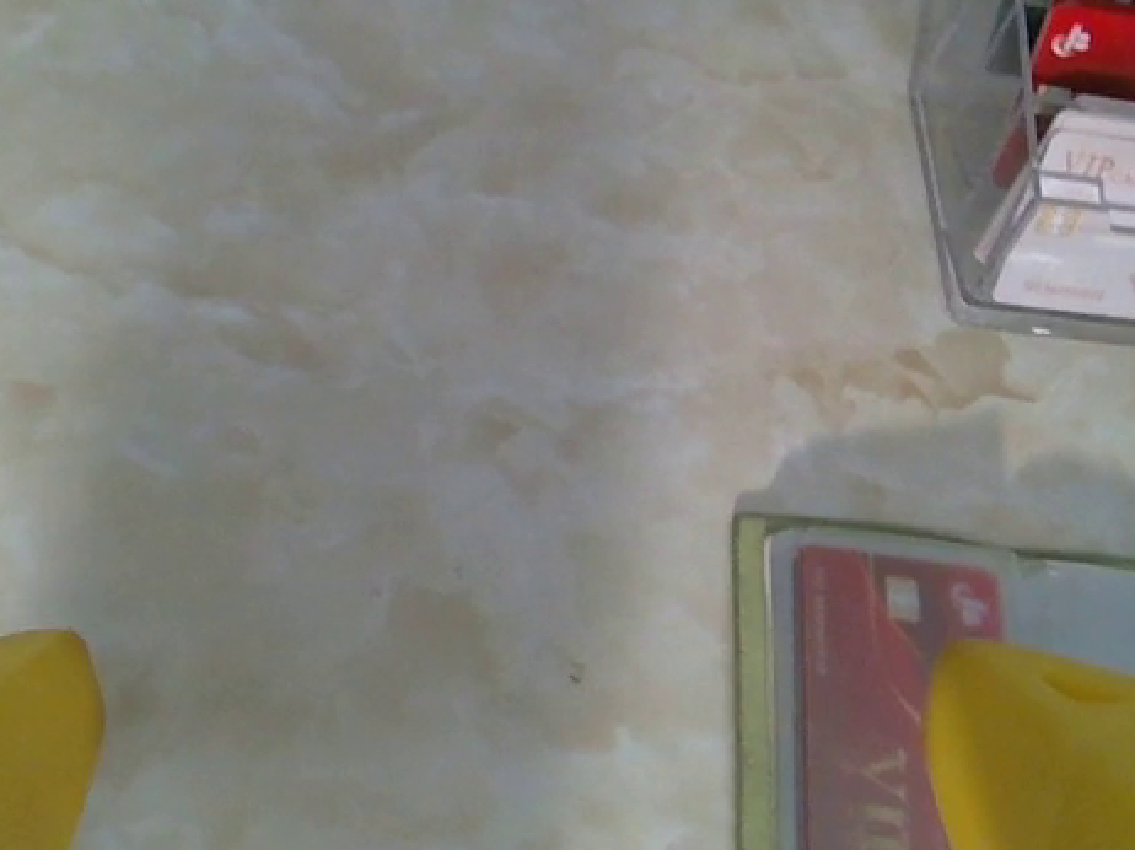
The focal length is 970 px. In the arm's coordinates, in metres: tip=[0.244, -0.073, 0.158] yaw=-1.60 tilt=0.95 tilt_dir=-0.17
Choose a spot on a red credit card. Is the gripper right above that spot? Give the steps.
Red credit card: at (863, 721)
Going straight down, the gripper lands at: (391, 775)
Gap right in the picture ≈ 0.114 m
Gap up in the picture ≈ 0.013 m
Picture right, in the arm's axes = (cos(yaw), sin(yaw)) = (cos(-1.60), sin(-1.60)) = (-0.029, -1.000)
Picture up, in the arm's axes = (-sin(yaw), cos(yaw)) = (1.000, -0.029)
Move = gap right × picture right + gap up × picture up = 0.114 × (-0.029, -1.000) + 0.013 × (1.000, -0.029) = (0.010, -0.114) m
Goal = tip + move = (0.244, -0.073) + (0.010, -0.114) = (0.254, -0.187) m
Distance to move = √(0.010² + (-0.114)²) = 0.114 m
Lined up (within 0.02 m)? 0.114 ≥ 0.02, so no
